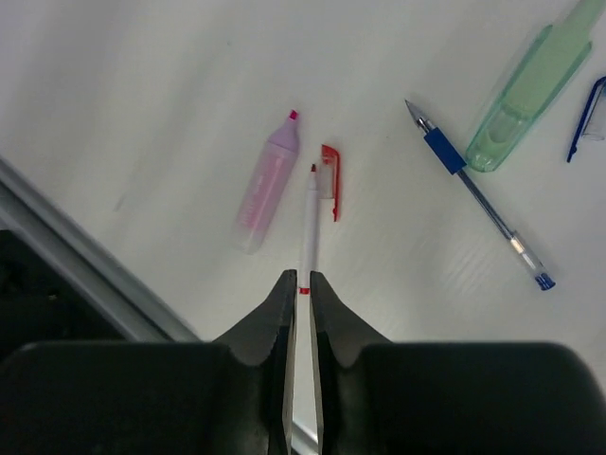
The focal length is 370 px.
In the camera image, which one lacks the other on its left side: the blue pen located at (436, 139) or the red clip located at (331, 158)?
the red clip
If the red clip located at (331, 158)'s image x-coordinate (increasing rightward) were mistakenly reported using the blue pen located at (436, 139)'s, would the value be too large or too small?
too large
